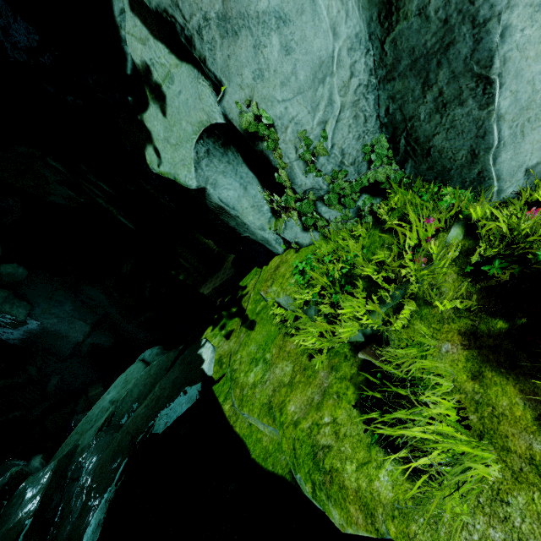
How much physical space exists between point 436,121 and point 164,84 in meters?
3.44

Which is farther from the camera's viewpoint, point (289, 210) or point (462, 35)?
point (289, 210)

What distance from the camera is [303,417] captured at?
309 cm

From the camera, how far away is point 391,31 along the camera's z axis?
2414 millimetres

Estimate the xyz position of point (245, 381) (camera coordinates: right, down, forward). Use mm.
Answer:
(-441, 1965, 4781)

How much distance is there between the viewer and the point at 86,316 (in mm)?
18469

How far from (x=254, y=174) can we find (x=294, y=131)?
1.35m

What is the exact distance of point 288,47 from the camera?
266 cm

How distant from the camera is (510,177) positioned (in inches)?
105

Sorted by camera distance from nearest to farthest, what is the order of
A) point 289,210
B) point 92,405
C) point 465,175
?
point 465,175
point 289,210
point 92,405

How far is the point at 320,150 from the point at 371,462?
3.23 meters

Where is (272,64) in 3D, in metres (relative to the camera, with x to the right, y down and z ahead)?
(0.02, -2.12, 2.78)

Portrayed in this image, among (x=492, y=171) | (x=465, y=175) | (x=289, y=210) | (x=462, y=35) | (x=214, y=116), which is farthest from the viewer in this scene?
(x=289, y=210)

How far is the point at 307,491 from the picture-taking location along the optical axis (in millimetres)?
2650

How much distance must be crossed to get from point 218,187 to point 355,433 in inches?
152

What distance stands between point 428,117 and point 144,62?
12.3ft

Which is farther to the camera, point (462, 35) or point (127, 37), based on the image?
point (127, 37)

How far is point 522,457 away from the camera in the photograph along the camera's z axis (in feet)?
5.41

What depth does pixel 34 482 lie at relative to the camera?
8859 millimetres

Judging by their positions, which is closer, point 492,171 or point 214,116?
point 492,171

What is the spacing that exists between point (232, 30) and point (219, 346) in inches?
243

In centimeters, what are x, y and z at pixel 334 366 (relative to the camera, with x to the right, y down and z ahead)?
(80, 120, 339)

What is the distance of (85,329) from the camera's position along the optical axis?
60.1ft
